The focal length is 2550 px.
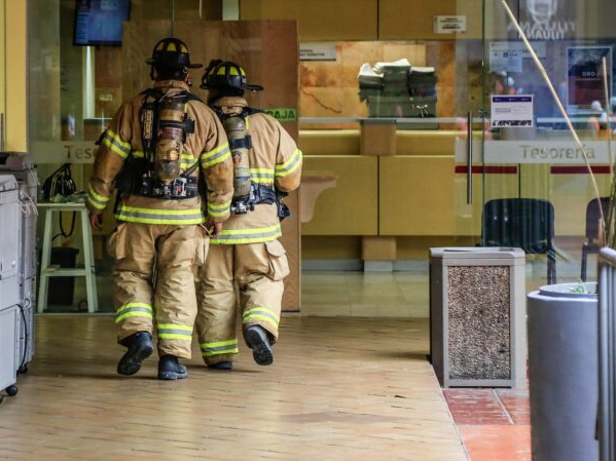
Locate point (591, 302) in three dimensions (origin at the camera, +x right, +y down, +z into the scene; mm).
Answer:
(986, 250, 8858)

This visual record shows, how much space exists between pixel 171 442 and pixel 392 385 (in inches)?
111

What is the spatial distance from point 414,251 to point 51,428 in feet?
45.2

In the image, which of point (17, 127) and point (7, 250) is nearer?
point (7, 250)

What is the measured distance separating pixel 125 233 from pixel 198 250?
0.41m

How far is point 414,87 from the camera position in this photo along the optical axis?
88.3 feet

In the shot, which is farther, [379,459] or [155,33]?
[155,33]

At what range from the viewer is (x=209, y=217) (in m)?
14.2

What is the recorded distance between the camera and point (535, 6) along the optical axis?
59.9 ft

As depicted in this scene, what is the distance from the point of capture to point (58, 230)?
19187mm

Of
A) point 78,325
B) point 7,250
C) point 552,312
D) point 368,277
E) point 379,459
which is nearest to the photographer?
point 552,312

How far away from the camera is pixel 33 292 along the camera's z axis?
1443 cm

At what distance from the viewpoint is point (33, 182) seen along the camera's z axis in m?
14.4

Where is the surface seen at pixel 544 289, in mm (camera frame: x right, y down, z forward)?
(864, 214, 9314)

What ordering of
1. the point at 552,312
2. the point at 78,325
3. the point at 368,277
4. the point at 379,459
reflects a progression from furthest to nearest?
the point at 368,277
the point at 78,325
the point at 379,459
the point at 552,312

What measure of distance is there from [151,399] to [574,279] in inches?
232

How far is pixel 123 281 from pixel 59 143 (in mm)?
5130

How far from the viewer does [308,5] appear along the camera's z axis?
2676 cm

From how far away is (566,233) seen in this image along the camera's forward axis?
1837 cm

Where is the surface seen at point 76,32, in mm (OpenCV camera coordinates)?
(-1737, -1490, 19162)

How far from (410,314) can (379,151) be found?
561cm

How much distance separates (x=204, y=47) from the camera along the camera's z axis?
18887mm

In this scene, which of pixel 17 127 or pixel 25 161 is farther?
pixel 17 127
